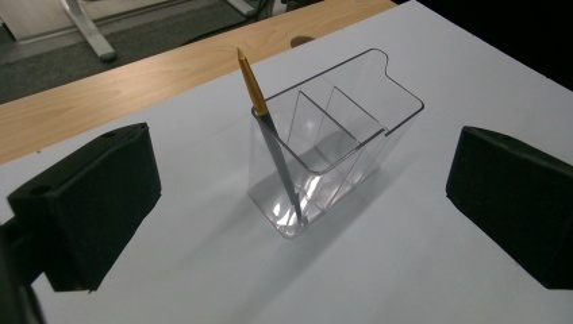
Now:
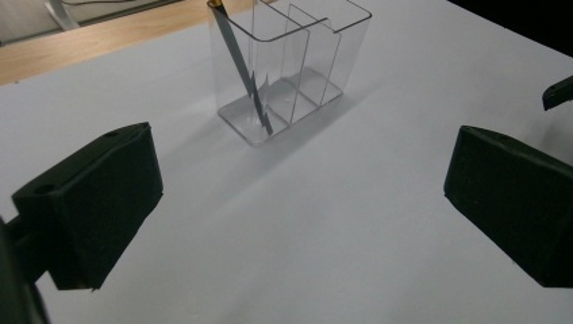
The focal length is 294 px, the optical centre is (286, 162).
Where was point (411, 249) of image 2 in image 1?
out of view
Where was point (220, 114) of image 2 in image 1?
[251, 195]
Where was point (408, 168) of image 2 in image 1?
[450, 265]
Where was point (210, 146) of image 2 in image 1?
[241, 237]
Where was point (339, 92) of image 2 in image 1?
[376, 167]
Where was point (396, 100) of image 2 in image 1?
[435, 175]
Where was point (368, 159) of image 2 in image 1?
[407, 254]
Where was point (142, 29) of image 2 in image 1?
[166, 74]
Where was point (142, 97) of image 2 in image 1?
[168, 171]
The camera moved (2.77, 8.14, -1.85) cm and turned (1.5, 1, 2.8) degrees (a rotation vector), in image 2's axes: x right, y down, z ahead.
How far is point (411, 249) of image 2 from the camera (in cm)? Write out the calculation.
Same point in image 1: out of view, so can't triangulate
Estimated depth ≈ 21.5 cm
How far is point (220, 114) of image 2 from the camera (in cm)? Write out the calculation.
Same point in image 1: (251, 195)
Lens distortion: small
Corrected for the turn = (251, 195) rotated by (-1.5, -1, -2.8) degrees = (248, 205)
Disparity in y = 205 − 114 = 91 px
Pixels from centre = 205 − 162 = 43 px
Depth = (focal length × move down − pixels from centre × move ahead) / disparity = (294 × 8.14 − 43 × (-1.85)) / 91 = (2393.16 − (-79.55)) / 91 = 2472.71 / 91 = 27.2 cm
